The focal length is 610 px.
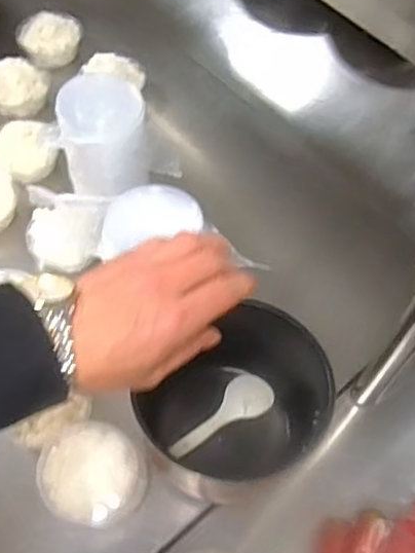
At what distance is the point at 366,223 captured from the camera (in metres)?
1.114

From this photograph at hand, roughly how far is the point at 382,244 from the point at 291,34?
1.678 ft

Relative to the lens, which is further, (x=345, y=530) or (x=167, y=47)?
(x=167, y=47)

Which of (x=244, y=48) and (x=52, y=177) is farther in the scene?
(x=244, y=48)

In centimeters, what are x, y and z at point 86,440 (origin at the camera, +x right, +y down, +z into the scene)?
(-14.0, 19.0, 68.4)

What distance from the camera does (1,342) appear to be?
0.333 m

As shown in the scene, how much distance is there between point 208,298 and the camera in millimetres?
380

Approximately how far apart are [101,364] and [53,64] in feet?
2.938

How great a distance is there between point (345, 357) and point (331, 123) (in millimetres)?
428

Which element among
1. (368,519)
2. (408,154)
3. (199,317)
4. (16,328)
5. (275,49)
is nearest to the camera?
(16,328)

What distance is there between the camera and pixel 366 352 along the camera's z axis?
3.577 ft

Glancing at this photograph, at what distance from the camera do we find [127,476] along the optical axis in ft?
2.196

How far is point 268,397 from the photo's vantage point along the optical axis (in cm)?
79.6

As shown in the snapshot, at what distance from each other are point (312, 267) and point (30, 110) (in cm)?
57.3

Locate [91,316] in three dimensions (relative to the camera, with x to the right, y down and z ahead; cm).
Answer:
(-6.9, 2.4, 36.2)

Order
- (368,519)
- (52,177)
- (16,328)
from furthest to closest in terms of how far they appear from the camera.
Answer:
(52,177) > (368,519) > (16,328)

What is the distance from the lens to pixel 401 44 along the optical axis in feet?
3.910

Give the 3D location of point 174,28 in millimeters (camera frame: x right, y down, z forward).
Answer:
(-74, -538, 1436)

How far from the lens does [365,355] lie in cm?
108.9

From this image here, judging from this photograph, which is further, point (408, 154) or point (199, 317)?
point (408, 154)

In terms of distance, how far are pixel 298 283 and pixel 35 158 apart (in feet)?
1.727

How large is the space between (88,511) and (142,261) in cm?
40.7

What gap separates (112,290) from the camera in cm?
36.8
